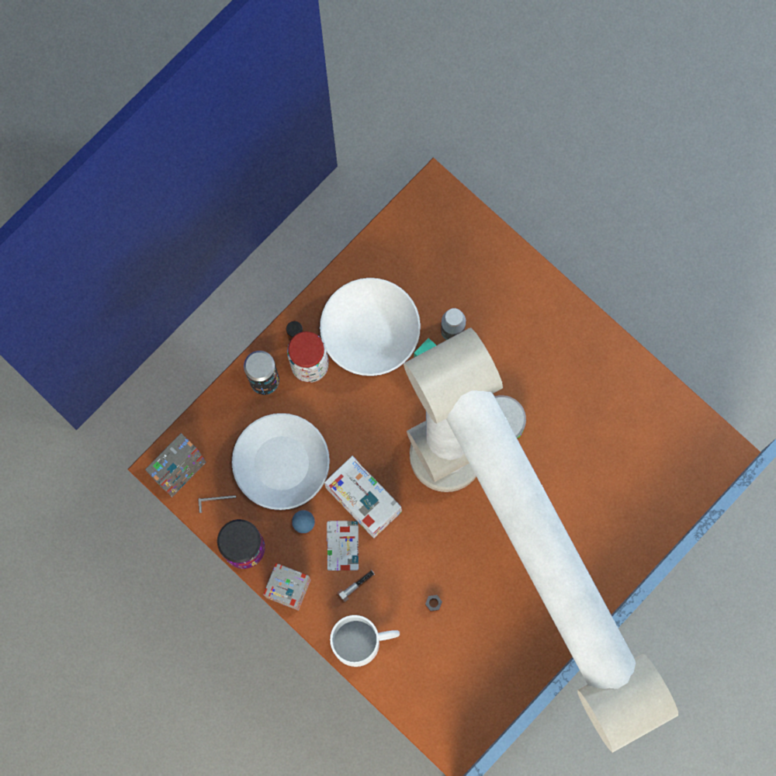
**More than 6.7 m between the camera and the card at x=342, y=545? Answer yes or no.**
No

**Where along the depth axis is the mug at x=357, y=640, counting from the camera? I need it in m. Leave out the unit.**
3.3

**camera to the bolt at x=354, y=587 distance pls
I need it in m. Leave out the unit.**
3.3

**Tell me which of the plate at x=280, y=461 and the spot at x=95, y=712 sits nearer to the lens.**
plate at x=280, y=461

**I'd like the distance from the camera to the spot at x=364, y=355. I need it in m. Leave out the unit.**
3.4

